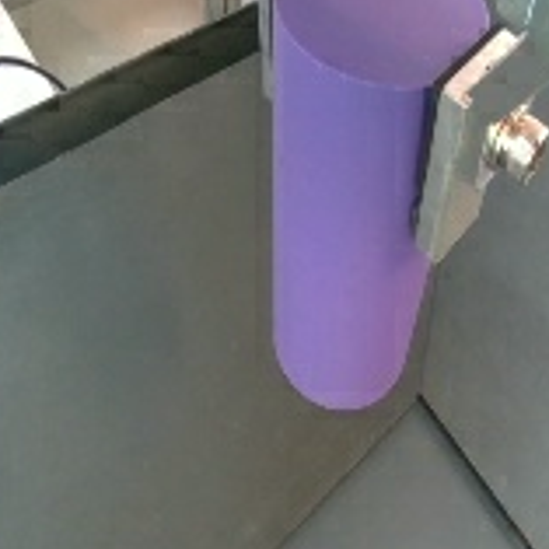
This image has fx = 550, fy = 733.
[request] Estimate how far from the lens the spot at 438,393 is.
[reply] That's 37.9 centimetres.
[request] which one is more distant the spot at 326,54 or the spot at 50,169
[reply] The more distant is the spot at 50,169.
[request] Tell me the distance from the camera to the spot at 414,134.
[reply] That's 11.7 centimetres.
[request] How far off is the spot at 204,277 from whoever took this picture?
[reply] It's about 30.4 centimetres away.
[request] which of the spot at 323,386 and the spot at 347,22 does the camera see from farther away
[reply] Farther: the spot at 323,386
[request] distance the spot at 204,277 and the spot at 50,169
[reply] Best guess: 8.6 centimetres.
